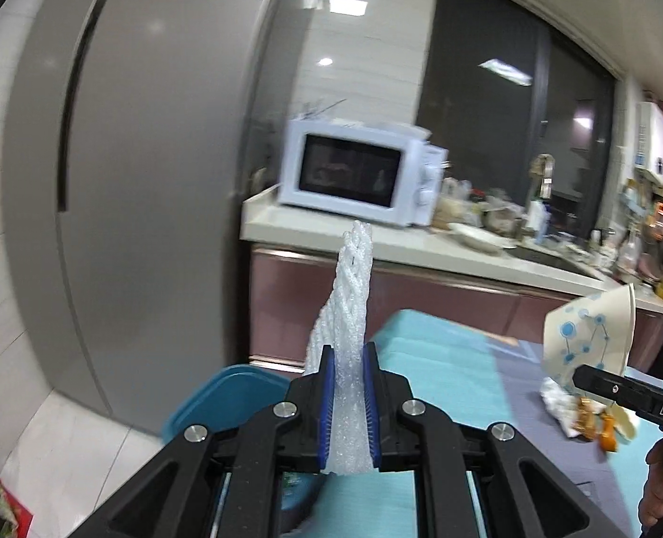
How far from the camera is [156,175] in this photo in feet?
1.737

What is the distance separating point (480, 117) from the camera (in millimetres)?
1148

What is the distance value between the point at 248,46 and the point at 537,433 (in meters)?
0.807

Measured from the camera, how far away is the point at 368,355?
0.113 m

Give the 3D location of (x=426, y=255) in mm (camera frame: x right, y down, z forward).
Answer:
(224, -33, 665)

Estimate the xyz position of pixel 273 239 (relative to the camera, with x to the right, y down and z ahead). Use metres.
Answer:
(-0.130, -0.067, 0.651)

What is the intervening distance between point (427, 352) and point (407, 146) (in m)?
0.550

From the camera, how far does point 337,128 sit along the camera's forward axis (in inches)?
29.09

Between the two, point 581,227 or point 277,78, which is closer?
point 277,78

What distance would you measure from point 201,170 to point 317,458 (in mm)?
595

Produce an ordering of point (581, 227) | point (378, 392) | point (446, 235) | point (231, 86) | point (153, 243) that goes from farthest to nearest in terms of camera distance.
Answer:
point (581, 227)
point (446, 235)
point (153, 243)
point (231, 86)
point (378, 392)

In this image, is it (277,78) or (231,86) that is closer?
(231,86)

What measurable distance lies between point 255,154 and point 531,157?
4.578 ft

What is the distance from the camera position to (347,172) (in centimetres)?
78.2

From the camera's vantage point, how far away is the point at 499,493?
4.5cm

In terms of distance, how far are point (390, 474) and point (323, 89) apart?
3.975ft

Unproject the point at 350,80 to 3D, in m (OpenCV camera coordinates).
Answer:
(0.066, -0.764, 1.002)

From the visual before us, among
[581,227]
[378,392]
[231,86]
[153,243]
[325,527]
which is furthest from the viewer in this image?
[581,227]

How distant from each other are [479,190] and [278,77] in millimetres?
1053

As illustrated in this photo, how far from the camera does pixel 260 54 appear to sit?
0.487m

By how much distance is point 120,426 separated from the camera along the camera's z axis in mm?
816

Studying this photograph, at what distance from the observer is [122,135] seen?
48.4 centimetres

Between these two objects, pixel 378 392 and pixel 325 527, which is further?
pixel 325 527
